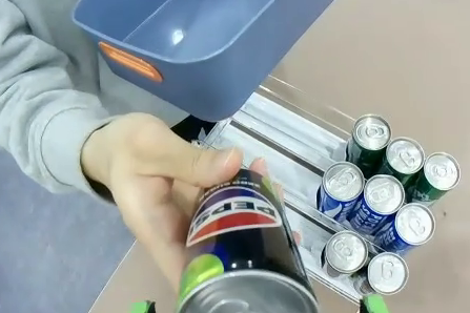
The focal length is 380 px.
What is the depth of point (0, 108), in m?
0.343
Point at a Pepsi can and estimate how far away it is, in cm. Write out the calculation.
Position in the image: (340, 189)
Endpoints: (323, 180), (356, 199)
Size in pixels = sqrt((356 - 323)^2 + (199 - 180)^2) = 38 px
Real size: about 4.8 cm
Distance = focal length * real size / size in pixels = 380 * 4.8 / 38 = 48.0 cm
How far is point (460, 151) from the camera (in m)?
0.601
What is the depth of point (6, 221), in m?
1.600
